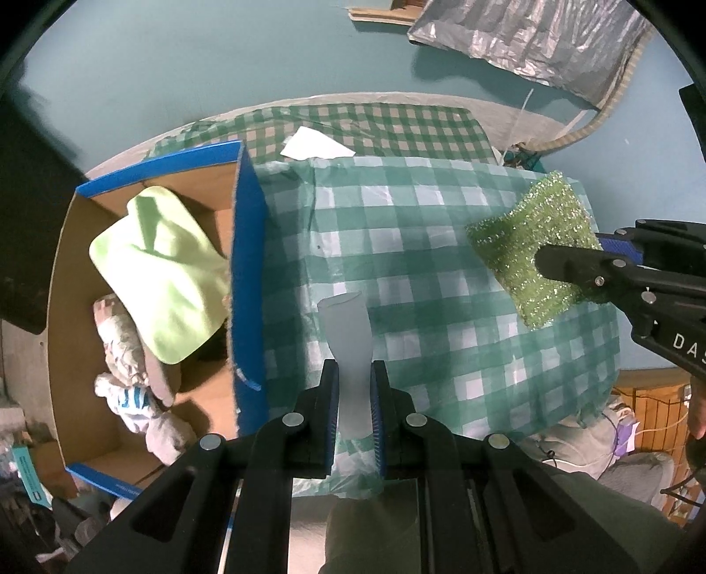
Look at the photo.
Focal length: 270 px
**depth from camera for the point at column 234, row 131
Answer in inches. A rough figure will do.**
Approximately 26 inches.

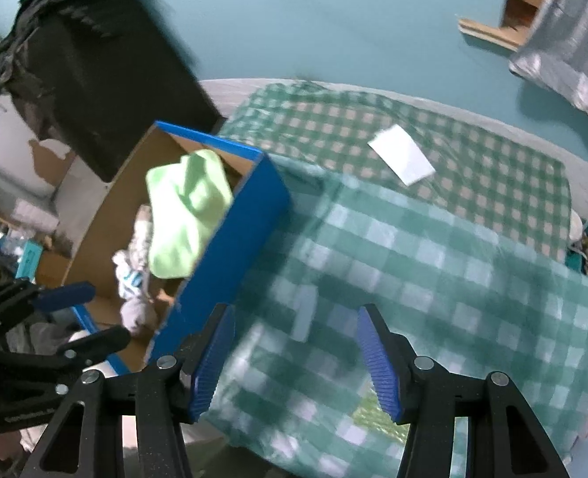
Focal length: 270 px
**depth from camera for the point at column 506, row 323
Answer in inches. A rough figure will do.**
Approximately 10 inches.

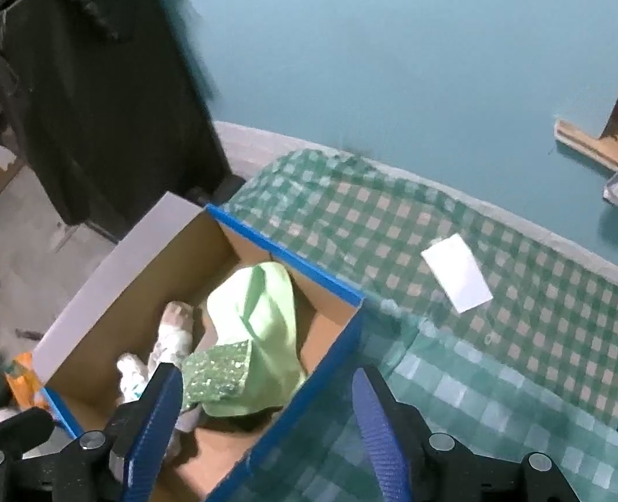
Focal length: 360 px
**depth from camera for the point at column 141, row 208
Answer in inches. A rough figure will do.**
Approximately 41 inches.

